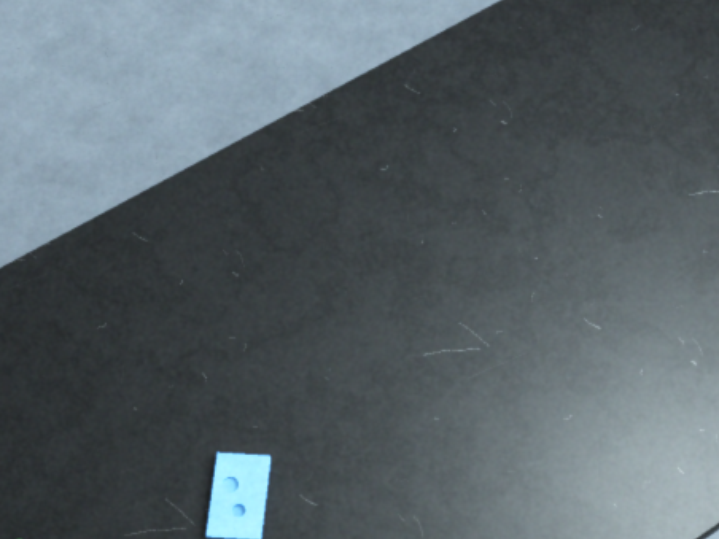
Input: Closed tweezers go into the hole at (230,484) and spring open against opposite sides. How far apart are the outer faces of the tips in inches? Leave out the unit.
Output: 0.6
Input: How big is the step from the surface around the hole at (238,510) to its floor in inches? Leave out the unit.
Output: 0.2
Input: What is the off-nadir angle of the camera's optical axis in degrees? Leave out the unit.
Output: 26
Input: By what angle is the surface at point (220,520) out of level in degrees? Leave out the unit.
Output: 0
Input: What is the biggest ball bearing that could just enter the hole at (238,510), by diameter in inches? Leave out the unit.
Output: 0.4
